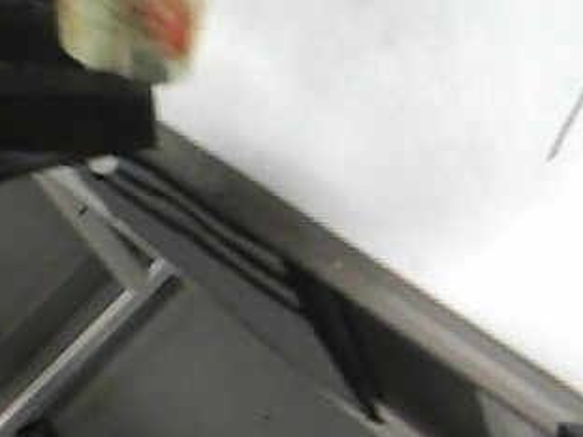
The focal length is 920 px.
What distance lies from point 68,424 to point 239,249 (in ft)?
2.983

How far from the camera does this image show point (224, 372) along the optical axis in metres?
1.397

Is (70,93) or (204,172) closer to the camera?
(70,93)

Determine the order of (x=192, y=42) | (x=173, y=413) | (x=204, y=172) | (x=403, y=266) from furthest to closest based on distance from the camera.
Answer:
(x=173, y=413), (x=204, y=172), (x=403, y=266), (x=192, y=42)

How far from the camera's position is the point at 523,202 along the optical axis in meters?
0.301

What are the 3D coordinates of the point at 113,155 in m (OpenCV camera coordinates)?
(-0.044, -0.015, 0.227)

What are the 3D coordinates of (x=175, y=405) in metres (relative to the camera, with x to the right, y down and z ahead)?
(-0.176, 0.284, 1.390)

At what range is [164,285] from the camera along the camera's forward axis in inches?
58.30

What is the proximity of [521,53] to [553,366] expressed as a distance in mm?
102

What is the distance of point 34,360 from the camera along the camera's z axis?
1.446 metres

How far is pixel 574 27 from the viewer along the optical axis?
0.278 m

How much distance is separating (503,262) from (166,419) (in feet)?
3.743

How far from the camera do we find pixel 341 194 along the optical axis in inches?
14.09

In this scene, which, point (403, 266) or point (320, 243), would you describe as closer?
point (403, 266)

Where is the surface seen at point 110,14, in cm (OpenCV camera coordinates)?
(-3.9, -4.3, 19.8)

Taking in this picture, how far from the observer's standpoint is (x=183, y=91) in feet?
1.361

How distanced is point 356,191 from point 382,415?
0.432 m

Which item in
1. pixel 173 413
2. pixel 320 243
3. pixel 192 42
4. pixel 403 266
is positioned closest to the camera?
pixel 192 42

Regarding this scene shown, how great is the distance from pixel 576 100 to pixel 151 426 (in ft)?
3.912

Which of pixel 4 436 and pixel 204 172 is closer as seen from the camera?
pixel 204 172

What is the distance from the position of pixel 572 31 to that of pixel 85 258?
120.8 centimetres

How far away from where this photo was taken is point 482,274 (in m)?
0.318

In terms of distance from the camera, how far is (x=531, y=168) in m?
0.296
